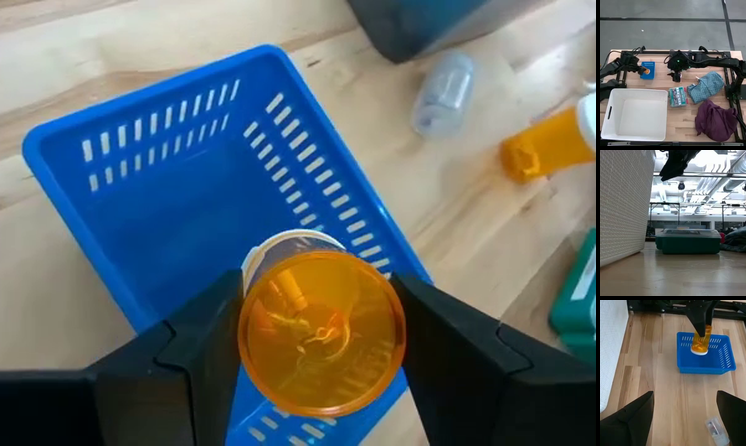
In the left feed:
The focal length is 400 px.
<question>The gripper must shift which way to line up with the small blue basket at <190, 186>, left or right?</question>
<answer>Left, that's it.</answer>
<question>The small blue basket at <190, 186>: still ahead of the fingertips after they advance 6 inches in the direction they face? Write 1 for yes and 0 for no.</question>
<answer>0</answer>
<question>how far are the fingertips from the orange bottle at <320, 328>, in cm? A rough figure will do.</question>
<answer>Around 2 centimetres to the orange bottle at <320, 328>.</answer>
